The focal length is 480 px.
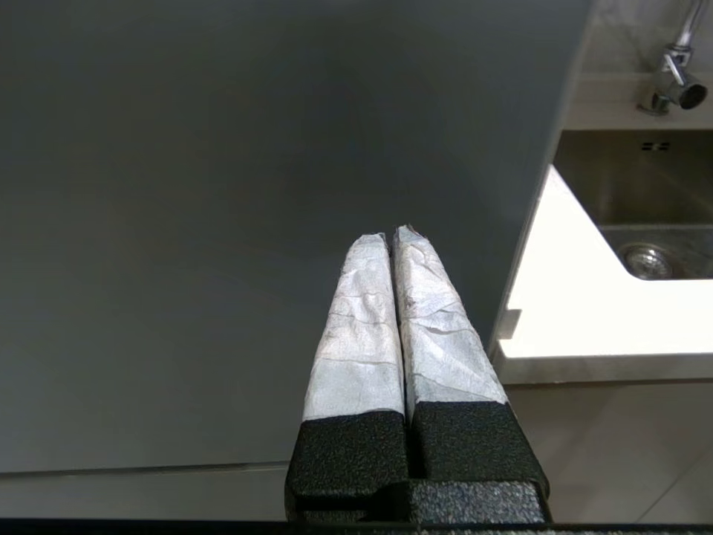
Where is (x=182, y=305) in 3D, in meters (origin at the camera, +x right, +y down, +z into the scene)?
(-0.097, 0.021, 0.265)

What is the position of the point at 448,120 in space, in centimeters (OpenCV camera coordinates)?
(4.0, -6.4, 21.2)

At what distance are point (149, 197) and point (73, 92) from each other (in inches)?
2.01

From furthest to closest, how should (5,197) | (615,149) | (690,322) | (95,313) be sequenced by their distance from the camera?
(615,149) → (690,322) → (95,313) → (5,197)

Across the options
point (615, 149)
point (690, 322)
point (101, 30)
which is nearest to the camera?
point (101, 30)

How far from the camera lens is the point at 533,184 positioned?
0.238m

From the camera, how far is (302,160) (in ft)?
0.702

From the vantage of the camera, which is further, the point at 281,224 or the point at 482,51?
the point at 281,224

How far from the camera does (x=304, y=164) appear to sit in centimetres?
21.5

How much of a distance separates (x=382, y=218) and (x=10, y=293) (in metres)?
0.200

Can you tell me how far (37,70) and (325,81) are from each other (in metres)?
0.112

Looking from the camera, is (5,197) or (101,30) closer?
(101,30)

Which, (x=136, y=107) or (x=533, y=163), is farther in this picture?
(x=533, y=163)

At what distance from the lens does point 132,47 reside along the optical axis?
0.596 ft

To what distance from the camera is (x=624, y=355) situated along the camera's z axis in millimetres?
448

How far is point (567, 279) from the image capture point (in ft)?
1.722

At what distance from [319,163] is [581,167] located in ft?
2.612

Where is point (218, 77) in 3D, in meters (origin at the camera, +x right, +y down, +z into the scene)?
(-0.055, -0.076, 0.191)

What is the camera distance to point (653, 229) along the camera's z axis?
960 millimetres

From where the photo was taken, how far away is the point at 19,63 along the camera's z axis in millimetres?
182

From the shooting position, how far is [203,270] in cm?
24.9

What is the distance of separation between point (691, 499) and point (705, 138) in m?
0.598

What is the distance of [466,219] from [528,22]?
0.093m
